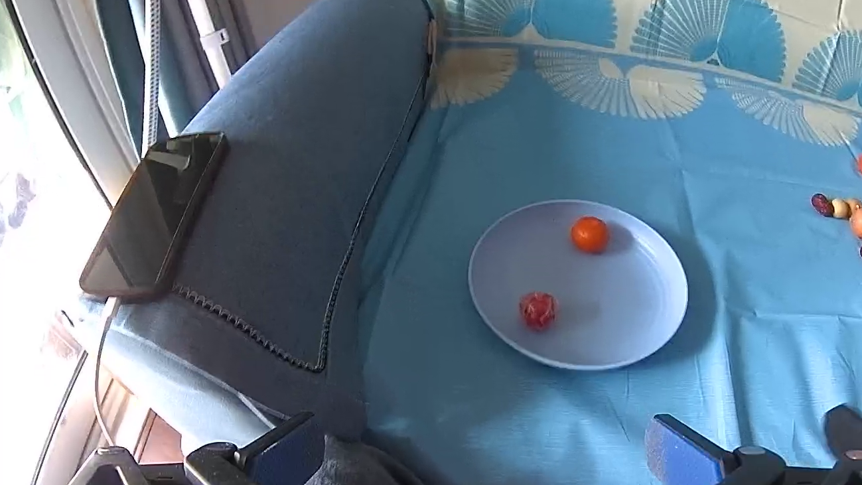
Which of the image's two halves, right or left, should you print if you want the part of the blue cloth at (791, 330) in the print? -> right
In normalised coordinates running from -1 at the right edge to +1 at the left edge, is the pale blue plate at (622, 300)'s horizontal coordinate negative or positive? -> negative
To tow the blue cloth at (791, 330) further from the centre of the photo, which side of it should the rope be tied to, left or right? -> right
